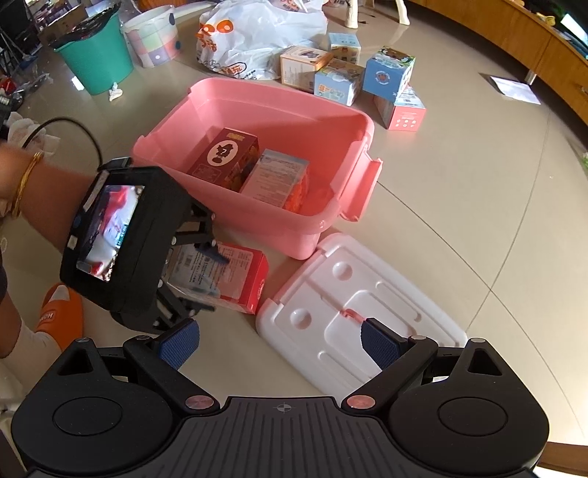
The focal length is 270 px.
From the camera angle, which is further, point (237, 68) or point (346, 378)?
point (237, 68)

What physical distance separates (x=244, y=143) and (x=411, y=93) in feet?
1.186

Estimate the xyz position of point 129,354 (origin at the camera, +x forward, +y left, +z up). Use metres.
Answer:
(0.076, 0.051, -0.032)

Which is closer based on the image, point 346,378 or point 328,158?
point 346,378

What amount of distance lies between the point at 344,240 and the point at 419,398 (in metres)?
0.347

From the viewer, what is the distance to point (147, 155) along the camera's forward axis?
351mm

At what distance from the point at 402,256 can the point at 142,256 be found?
0.358 m

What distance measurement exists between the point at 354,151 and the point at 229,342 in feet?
0.961

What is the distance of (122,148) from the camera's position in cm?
51.5

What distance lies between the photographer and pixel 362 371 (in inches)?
12.81

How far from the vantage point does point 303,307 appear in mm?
360

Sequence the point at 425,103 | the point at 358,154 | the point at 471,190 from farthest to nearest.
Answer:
the point at 425,103, the point at 471,190, the point at 358,154

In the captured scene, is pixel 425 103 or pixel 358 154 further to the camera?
pixel 425 103

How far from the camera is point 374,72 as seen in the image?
15.57 inches

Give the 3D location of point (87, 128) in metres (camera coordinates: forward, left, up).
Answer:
(0.569, 0.563, 0.368)

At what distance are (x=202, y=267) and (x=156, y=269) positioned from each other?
0.182 metres

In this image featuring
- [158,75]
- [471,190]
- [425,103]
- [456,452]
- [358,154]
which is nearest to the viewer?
[456,452]

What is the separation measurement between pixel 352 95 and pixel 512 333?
1.783ft

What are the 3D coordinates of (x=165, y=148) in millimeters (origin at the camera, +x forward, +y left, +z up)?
(373, 185, 169)

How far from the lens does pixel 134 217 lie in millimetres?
148

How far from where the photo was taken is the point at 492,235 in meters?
0.399

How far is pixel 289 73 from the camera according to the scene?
502 mm

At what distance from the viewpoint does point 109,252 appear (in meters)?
0.146
